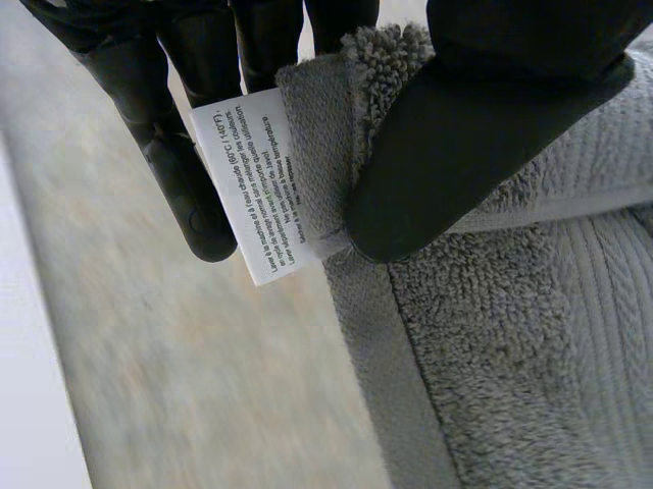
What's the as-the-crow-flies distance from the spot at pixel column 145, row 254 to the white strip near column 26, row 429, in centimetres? 23.9 centimetres
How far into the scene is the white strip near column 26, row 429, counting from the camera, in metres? 0.421 metres
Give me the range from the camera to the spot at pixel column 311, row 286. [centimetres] 56.2 centimetres
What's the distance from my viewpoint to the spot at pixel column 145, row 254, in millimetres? 559 millimetres
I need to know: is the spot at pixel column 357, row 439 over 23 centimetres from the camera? Yes
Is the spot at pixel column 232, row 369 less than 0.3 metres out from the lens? No
